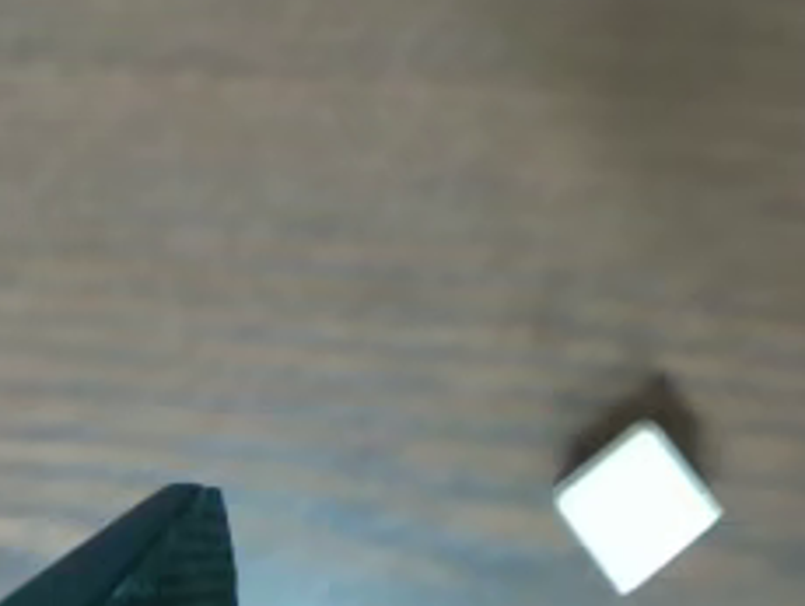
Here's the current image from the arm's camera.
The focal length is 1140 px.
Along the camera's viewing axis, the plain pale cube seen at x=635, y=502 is 29 cm out.
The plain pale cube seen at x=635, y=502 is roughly 3 cm across.
